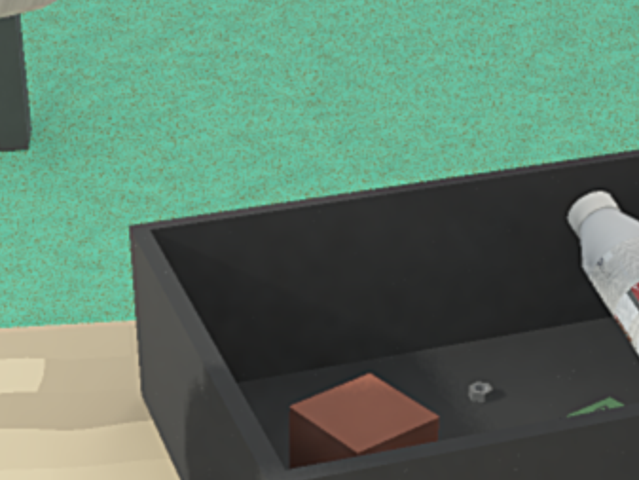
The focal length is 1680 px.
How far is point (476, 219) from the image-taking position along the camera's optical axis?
108.4 cm

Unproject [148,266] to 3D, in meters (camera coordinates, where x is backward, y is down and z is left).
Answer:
(-0.974, 0.015, 0.099)

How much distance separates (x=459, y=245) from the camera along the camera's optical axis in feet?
3.57

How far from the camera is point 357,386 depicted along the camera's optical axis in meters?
0.88

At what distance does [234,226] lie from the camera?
103.1 cm

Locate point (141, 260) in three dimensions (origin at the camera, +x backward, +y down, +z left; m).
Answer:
(-0.996, 0.012, 0.106)

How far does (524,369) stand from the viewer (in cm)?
108.9

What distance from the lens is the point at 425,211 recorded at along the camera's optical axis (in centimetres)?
107.0

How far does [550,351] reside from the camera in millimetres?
1109

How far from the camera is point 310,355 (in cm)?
108.7

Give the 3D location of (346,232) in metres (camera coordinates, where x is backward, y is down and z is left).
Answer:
(-1.058, -0.005, -0.017)

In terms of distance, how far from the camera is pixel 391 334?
1100mm
